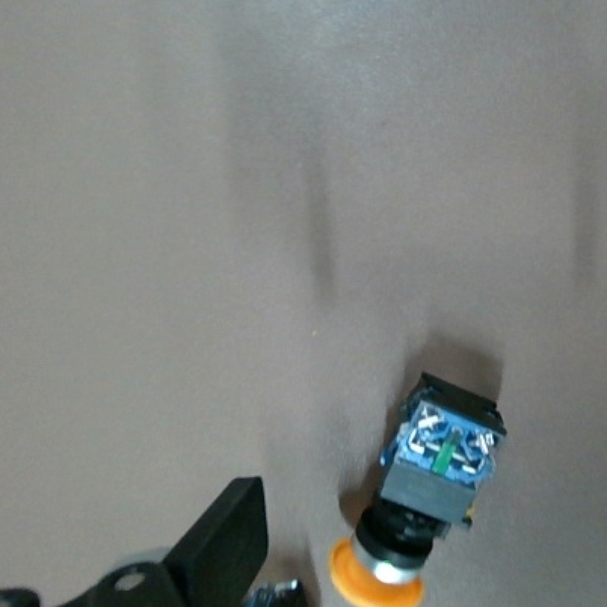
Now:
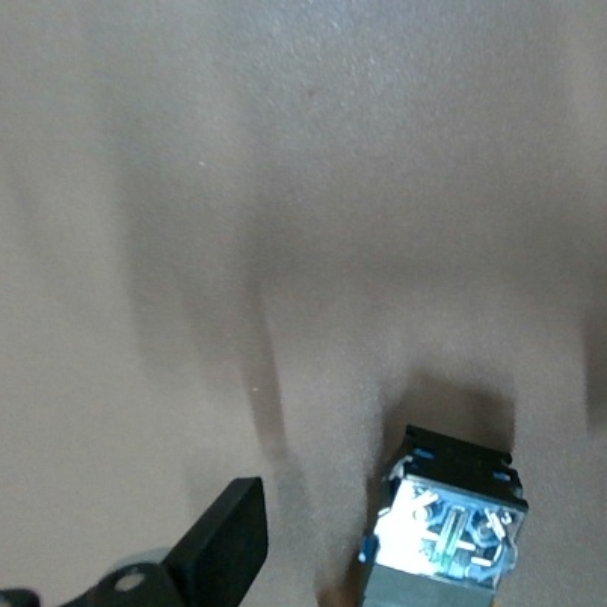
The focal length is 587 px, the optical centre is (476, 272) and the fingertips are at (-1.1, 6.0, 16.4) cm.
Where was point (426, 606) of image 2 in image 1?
[427, 496]
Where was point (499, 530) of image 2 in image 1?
[484, 448]
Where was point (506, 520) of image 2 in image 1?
[490, 441]
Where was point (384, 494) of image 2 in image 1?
[403, 416]
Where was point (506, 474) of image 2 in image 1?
[492, 414]
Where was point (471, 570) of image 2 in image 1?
[461, 474]
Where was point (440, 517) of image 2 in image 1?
[443, 433]
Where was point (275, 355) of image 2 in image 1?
[331, 311]
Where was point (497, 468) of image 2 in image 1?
[486, 408]
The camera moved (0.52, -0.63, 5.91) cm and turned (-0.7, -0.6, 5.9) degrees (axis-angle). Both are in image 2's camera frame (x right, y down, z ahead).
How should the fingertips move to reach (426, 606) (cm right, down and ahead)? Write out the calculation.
Same point in image 1: (427, 496)
Lens distortion: small
With the camera's turn undone = (427, 496) rotated by (0.7, 0.6, -5.9) degrees = (456, 491)
Disparity in y = 491 − 606 = -115 px
Pixels from centre = 491 − 272 = 219 px
Depth = (focal length × move down − pixels from centre × move ahead) / disparity = (587 × (-0.63) − 219 × 5.91) / (-115) = (-369.81 − 1294.29) / (-115) = -1664.1 / (-115) = 14.5 cm
Right of the camera = (x − centre x) × depth / focal length = (426 − 476) × 14.5 / 587 = -1.2 cm
Down from the camera = (y − centre y) × depth / focal length = (606 − 272) × 14.5 / 587 = 8.3 cm
Offset = (right, down, depth) − fingertips = (-1.2, 8.3, 14.5) − (-1.1, 6.0, 16.4) = (-0.1, 2.3, -1.9) cm
If I closed now, would that point be between the fingertips? no
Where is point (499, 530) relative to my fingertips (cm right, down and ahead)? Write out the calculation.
Same point in image 1: (484, 448)
Lens distortion: small
With the camera's turn undone = (484, 448) rotated by (0.7, 0.6, -5.9) degrees = (508, 438)
Disparity in y = 438 − 530 = -92 px
Pixels from centre = 438 − 272 = 166 px
Depth = (focal length × move down − pixels from centre × move ahead) / disparity = (587 × (-0.63) − 166 × 5.91) / (-92) = (-369.81 − 981.06) / (-92) = -1350.87 / (-92) = 14.7 cm
Right of the camera = (x − centre x) × depth / focal length = (499 − 476) × 14.7 / 587 = 0.6 cm
Down from the camera = (y − centre y) × depth / focal length = (530 − 272) × 14.7 / 587 = 6.5 cm
Offset = (right, down, depth) − fingertips = (0.6, 6.5, 14.7) − (-1.1, 6.0, 16.4) = (1.7, 0.5, -1.7) cm
If I closed now, would that point be between the fingertips? yes
